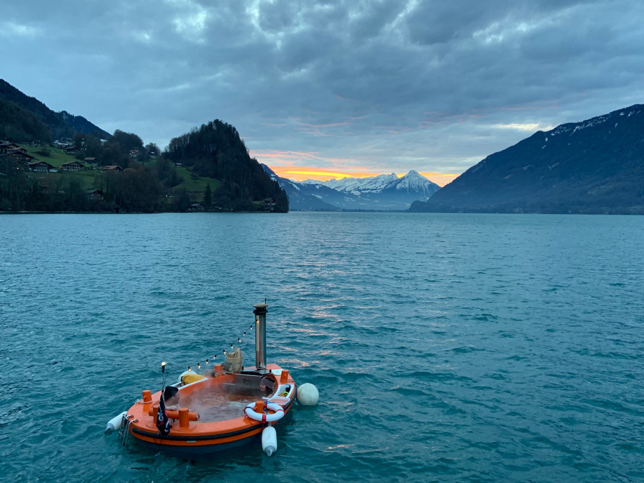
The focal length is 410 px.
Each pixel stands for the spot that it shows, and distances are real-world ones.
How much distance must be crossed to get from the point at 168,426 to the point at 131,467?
1.80 metres

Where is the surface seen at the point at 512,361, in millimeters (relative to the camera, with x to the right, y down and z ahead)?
(12136, 7701, 26415)

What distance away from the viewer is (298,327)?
33.7 metres

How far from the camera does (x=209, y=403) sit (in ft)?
62.2

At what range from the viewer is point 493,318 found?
36.5m

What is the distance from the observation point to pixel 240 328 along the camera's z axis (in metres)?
33.2

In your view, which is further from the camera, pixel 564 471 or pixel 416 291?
pixel 416 291

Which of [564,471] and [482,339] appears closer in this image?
[564,471]

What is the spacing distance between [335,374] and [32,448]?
14.6 metres

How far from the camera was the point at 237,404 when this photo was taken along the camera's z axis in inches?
750

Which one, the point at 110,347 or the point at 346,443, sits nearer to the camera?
the point at 346,443

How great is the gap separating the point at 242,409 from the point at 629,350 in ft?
87.2

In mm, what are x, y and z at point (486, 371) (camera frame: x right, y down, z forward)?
(9840, 7831, 24739)

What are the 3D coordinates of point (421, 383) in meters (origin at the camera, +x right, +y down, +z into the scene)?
(5.57, 7.99, 23.15)

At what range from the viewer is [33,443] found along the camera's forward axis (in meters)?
16.3

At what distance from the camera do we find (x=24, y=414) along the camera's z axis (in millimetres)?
18433

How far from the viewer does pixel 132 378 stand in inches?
888

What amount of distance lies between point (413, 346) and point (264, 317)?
12440 mm

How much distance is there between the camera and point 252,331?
31927mm

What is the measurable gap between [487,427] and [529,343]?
13.7 m

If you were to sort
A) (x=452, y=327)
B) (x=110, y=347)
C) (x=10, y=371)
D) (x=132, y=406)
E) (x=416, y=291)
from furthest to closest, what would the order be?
1. (x=416, y=291)
2. (x=452, y=327)
3. (x=110, y=347)
4. (x=10, y=371)
5. (x=132, y=406)

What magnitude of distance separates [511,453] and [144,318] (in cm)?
2865

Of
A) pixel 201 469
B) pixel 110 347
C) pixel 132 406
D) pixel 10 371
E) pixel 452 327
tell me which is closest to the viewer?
pixel 201 469
